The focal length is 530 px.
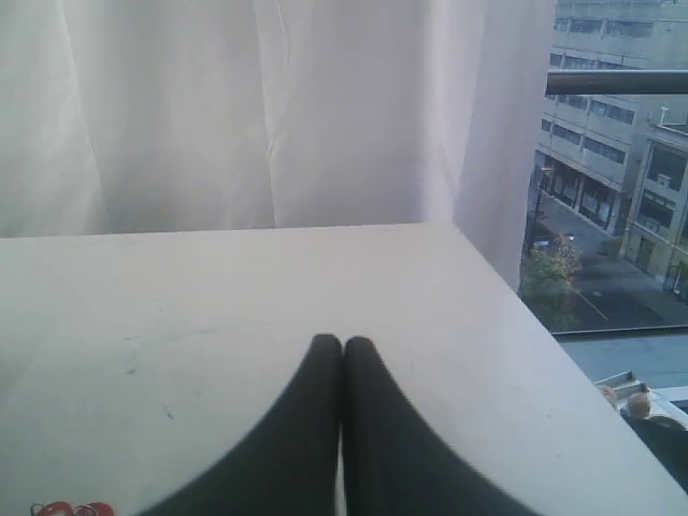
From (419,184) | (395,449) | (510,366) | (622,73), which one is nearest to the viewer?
(395,449)

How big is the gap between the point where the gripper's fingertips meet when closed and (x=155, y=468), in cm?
29.2

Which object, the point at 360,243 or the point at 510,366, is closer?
the point at 510,366

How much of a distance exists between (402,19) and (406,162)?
207mm

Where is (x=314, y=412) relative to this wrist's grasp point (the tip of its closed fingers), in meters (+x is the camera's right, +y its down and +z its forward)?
(-0.004, -0.004, -0.036)

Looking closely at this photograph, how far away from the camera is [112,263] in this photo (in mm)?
641

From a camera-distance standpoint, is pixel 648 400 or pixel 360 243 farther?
pixel 648 400

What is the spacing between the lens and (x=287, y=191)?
81.2cm

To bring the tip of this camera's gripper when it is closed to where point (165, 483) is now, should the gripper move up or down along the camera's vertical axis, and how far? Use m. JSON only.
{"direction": "down", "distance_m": 0.127}

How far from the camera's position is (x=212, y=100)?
73.7 centimetres

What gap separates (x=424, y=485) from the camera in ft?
0.21

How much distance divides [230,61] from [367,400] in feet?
2.31

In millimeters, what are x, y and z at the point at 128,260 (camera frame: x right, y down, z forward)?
(-262, 31, 651)

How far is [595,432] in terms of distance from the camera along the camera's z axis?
0.39 m

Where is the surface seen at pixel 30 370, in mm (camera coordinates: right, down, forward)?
(-262, 113, 450)

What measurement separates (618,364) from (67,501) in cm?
164.0

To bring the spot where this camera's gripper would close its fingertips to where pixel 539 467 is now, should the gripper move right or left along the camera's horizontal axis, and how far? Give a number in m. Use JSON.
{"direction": "right", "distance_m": 0.132}

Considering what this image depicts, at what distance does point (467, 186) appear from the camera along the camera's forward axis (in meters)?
0.84

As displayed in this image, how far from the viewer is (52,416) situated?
0.40 metres

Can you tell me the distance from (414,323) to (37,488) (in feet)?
1.09

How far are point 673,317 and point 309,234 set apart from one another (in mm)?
1684

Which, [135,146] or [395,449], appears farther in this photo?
[135,146]

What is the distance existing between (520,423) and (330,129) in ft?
1.68

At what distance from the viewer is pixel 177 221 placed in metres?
0.80

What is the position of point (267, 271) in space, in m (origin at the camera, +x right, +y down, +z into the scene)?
(-0.089, 0.042, 0.626)

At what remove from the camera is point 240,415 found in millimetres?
401

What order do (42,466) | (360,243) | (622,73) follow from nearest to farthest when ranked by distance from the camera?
(42,466) → (360,243) → (622,73)
